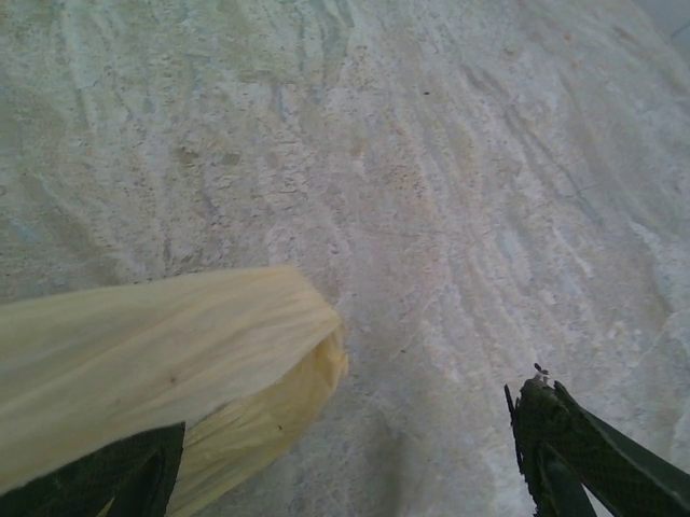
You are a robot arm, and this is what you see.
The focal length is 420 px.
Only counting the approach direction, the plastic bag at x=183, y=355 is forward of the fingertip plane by 0.6 cm.
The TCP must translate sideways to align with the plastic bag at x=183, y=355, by 3.8 cm left.
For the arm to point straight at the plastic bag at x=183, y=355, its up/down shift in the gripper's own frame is 0.9 cm up.
